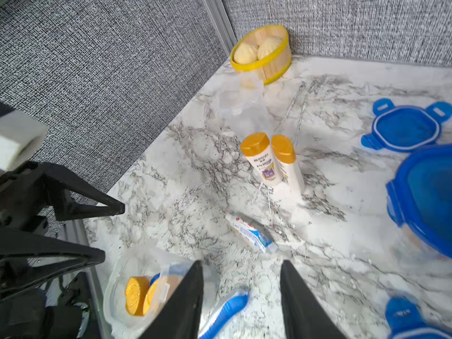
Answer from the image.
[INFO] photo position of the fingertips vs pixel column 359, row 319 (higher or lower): Higher.
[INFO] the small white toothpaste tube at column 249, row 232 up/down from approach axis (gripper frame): 6 inches down.
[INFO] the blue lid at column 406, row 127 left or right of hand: Right.
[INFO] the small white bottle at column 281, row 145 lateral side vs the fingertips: Right.
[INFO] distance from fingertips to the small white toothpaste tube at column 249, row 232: 9 inches.
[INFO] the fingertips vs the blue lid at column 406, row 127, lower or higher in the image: Lower.
